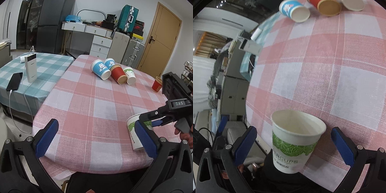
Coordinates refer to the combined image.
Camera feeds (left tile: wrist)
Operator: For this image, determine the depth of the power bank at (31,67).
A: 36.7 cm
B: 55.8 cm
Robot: A
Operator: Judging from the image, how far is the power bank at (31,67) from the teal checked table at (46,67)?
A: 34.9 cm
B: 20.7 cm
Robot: B
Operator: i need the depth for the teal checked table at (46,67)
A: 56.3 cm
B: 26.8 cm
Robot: A
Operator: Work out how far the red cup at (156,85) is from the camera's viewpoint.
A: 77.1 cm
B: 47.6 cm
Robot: B
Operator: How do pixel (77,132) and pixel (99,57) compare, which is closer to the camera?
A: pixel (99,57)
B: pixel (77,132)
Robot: B
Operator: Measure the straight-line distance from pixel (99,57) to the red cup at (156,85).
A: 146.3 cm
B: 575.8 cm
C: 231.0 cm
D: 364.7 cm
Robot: A
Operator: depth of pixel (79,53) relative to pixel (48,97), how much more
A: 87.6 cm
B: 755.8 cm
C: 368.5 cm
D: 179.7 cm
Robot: D
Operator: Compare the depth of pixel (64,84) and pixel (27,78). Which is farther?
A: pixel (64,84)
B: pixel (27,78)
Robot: B
